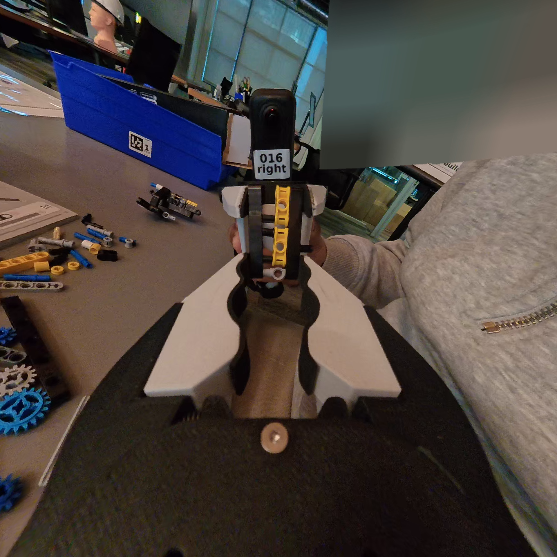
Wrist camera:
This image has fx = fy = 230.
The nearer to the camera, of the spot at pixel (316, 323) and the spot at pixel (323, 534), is the spot at pixel (323, 534).
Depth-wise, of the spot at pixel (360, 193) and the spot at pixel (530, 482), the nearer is the spot at pixel (530, 482).
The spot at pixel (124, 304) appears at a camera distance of 19.4 cm.
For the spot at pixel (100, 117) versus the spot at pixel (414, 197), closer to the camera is the spot at pixel (100, 117).
